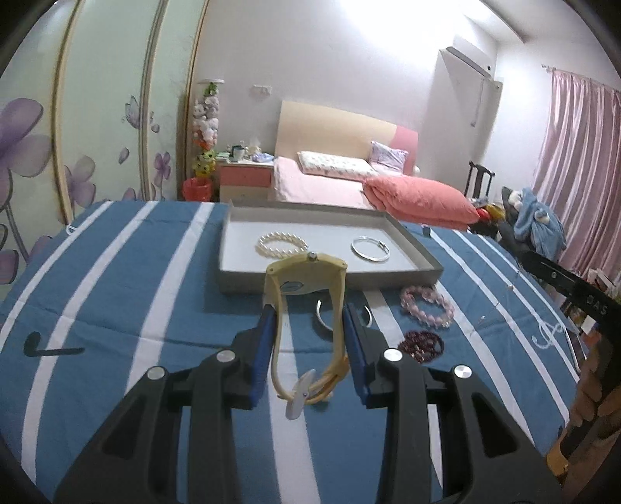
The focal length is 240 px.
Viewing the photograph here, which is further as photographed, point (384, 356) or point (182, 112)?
point (182, 112)

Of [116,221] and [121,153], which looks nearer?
[116,221]

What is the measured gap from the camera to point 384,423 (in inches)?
6.38

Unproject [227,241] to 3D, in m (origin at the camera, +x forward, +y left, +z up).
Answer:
(0.350, 0.126, 0.018)

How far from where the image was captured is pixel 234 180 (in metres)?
1.877

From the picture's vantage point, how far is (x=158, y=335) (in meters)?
0.194

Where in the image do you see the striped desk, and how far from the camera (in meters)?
(117, 271), 0.245 meters

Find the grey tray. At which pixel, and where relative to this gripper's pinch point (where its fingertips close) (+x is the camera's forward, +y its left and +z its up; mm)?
(417, 248), offset (267, -194, 43)

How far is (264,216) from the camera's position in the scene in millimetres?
423

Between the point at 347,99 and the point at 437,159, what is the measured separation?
1.316m

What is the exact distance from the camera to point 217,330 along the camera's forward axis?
21.9 cm

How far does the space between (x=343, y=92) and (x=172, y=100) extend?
1.534 meters

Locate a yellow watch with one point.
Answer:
(307,295)

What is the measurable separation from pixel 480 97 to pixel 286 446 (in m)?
3.605

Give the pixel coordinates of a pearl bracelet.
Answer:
(281, 243)

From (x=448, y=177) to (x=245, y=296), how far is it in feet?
10.225

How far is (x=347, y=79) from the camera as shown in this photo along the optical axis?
1819mm

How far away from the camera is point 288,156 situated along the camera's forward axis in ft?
6.870

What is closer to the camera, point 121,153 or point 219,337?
point 219,337

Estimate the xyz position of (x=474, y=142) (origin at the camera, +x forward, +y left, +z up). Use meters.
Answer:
(2.341, -2.179, 1.457)

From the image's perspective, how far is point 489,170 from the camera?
2.284 metres
